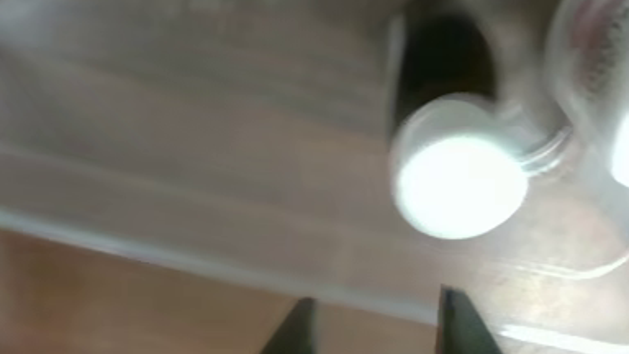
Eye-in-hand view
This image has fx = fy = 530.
open gripper how much for the white cap?
3.0 cm

Work out how far the white cap is from the camera's viewpoint.
12.4 cm

